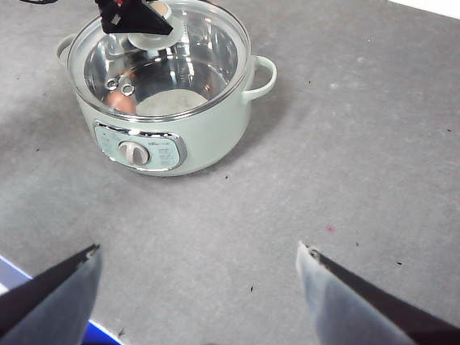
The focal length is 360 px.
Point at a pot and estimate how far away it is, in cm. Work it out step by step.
Pixel: (184, 143)
Edges: (88, 124), (250, 43)
Span in pixels = sqrt((250 - 88)^2 + (124 - 43)^2) = 181 px
Physical span: about 23.3 cm
Distance from the camera = focal length * physical span / span in pixels = 360 * 23.3 / 181 = 46.3 cm
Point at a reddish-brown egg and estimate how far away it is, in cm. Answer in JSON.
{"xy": [122, 101], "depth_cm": 52.1}
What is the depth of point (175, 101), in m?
0.575
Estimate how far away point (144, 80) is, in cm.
56.1
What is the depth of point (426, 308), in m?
0.423
